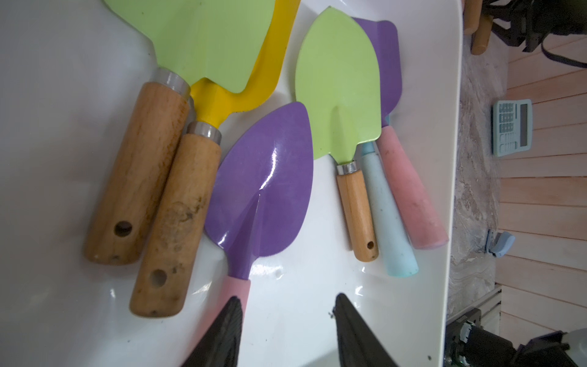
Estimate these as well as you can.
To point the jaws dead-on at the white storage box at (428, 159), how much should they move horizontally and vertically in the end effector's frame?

Right by 123 mm, up by 27 mm

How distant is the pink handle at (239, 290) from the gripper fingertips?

46 mm

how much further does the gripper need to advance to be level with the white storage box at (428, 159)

109 mm

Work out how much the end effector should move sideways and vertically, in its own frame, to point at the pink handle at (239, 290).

Left by 30 mm, down by 23 mm

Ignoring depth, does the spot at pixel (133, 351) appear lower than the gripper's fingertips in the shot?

Yes

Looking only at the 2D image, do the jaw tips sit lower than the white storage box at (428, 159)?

Yes

